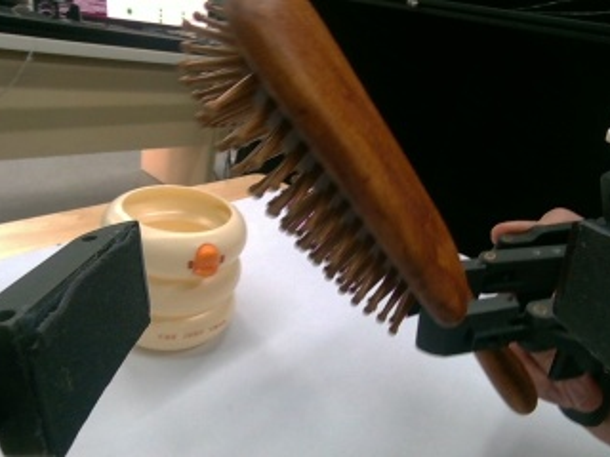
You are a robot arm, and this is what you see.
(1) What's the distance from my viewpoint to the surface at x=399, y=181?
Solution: About 11.2 cm
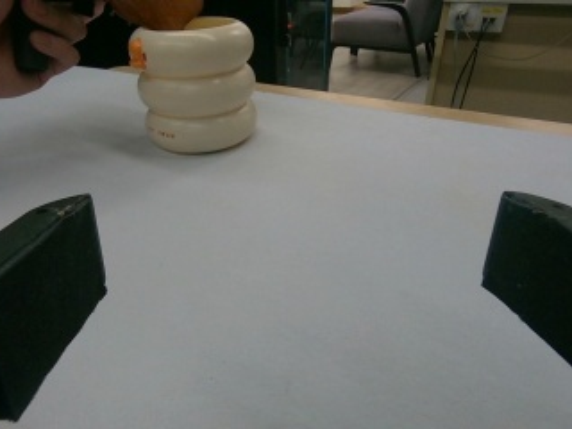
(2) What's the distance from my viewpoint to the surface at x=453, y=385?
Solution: About 15.5 cm
